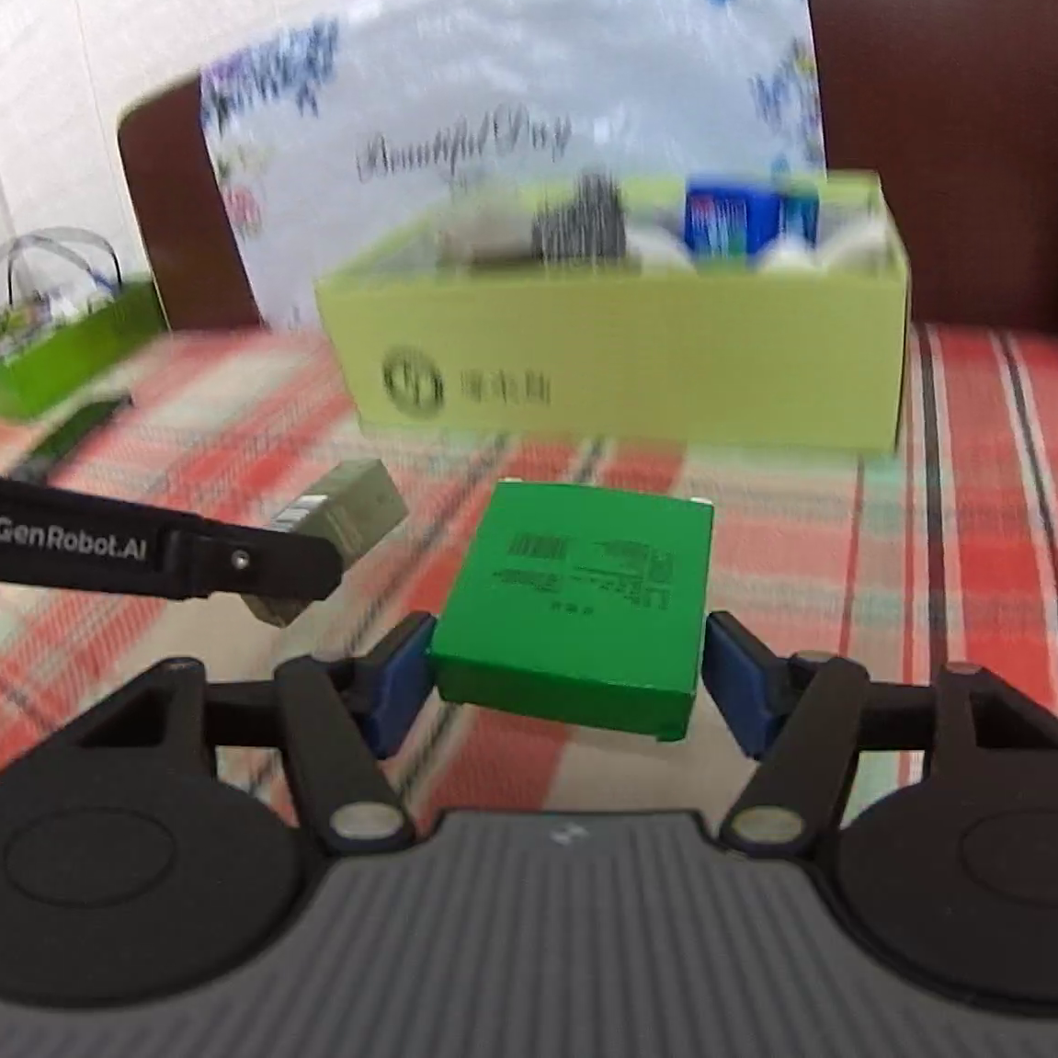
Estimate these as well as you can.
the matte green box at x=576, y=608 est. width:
5 centimetres
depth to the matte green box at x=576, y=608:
14 centimetres
